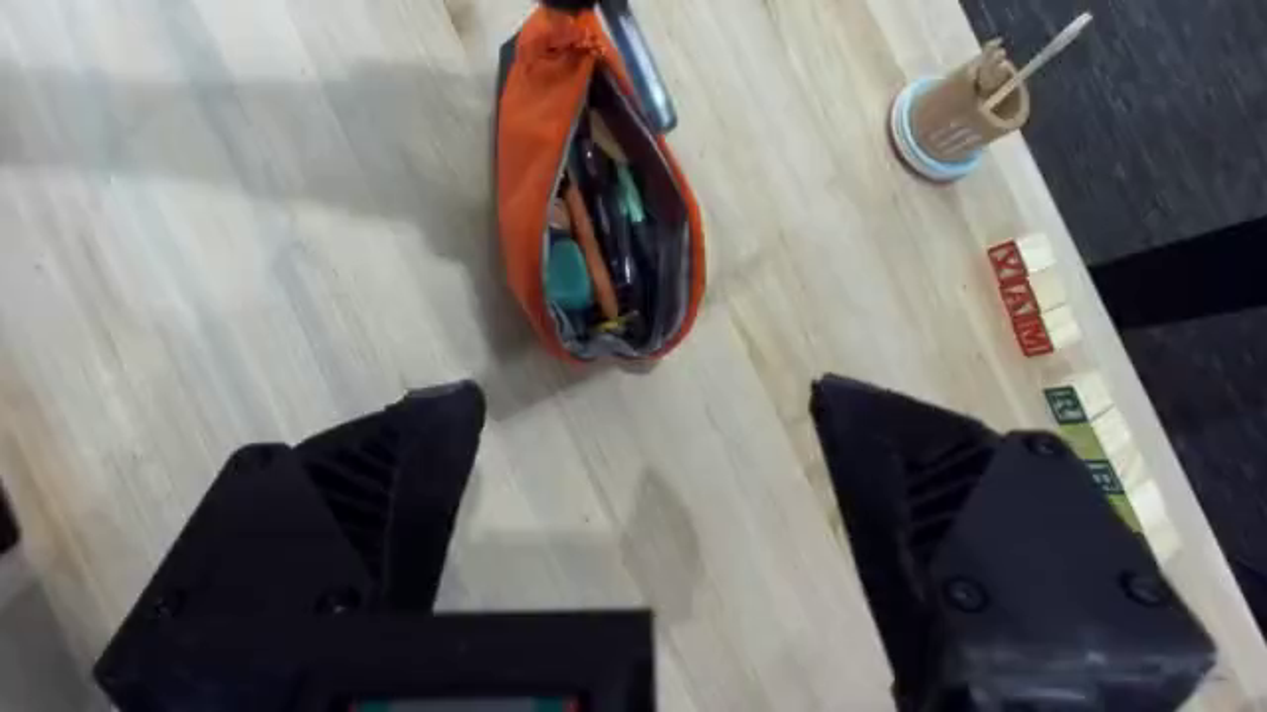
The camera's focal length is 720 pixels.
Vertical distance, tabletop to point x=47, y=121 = 0.0 cm
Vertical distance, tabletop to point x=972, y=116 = 6.9 cm
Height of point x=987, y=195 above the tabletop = 0.0 cm
